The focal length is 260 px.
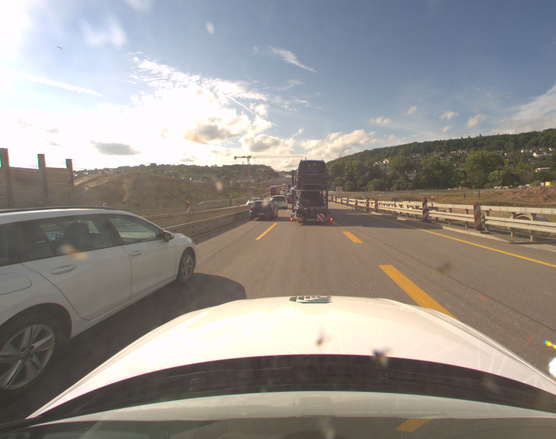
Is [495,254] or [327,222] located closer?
[495,254]

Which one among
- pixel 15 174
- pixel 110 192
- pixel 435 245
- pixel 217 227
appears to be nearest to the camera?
pixel 435 245

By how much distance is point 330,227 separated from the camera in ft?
43.7

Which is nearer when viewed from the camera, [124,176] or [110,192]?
[110,192]

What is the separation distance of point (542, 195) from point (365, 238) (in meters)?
84.6

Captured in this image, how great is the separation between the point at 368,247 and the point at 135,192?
32.7 m

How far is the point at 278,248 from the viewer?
8.15 metres

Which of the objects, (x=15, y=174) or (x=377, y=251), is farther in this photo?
(x=15, y=174)

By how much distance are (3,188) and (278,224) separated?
81.2 ft

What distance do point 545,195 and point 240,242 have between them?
290ft

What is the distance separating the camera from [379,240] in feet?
29.2

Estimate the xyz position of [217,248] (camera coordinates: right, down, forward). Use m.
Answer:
(-1.84, 0.88, 8.45)

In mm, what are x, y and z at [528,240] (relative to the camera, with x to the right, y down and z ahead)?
(8599, 742, 7957)

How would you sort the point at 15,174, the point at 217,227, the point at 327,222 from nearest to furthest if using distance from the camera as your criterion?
the point at 217,227 → the point at 327,222 → the point at 15,174

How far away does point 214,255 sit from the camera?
7.44 m

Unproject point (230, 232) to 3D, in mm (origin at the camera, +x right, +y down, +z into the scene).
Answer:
(-2127, 579, 12207)

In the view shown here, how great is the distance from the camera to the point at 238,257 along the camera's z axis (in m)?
6.96

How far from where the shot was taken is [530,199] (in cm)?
6239

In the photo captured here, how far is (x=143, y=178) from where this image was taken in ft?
130

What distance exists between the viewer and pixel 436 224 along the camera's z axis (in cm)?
1263

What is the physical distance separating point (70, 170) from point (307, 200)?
2911 cm

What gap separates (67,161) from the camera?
100 ft

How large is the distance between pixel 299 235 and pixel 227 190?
7020 cm
